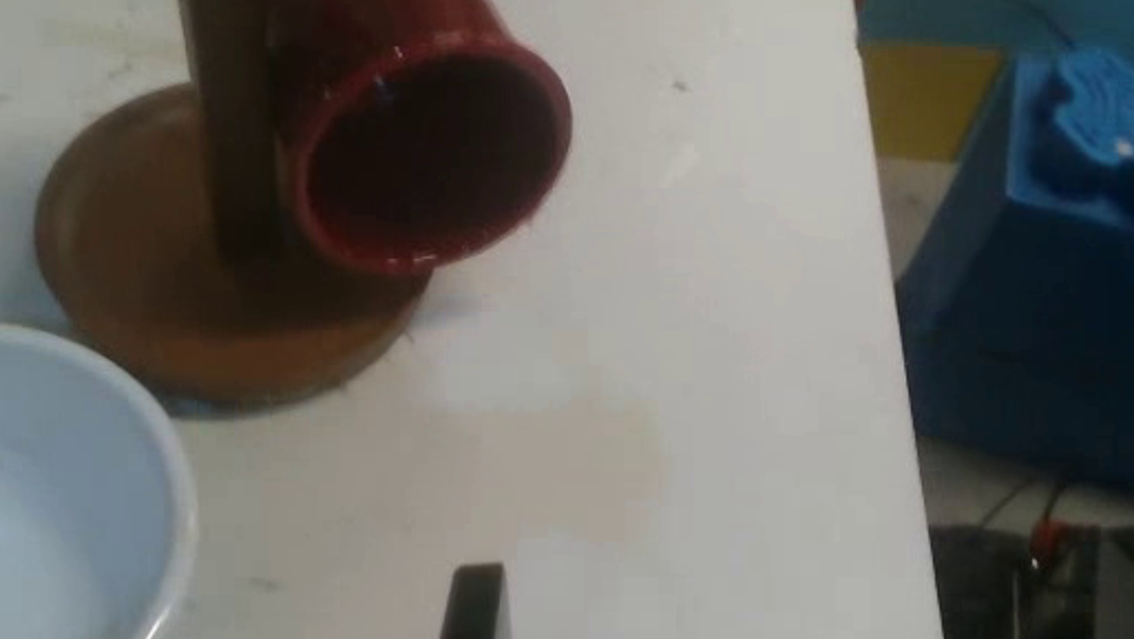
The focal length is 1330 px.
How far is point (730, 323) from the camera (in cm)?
53.3
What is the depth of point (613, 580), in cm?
46.6
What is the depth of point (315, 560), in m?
0.458
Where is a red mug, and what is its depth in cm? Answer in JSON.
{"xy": [423, 122], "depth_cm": 51.3}
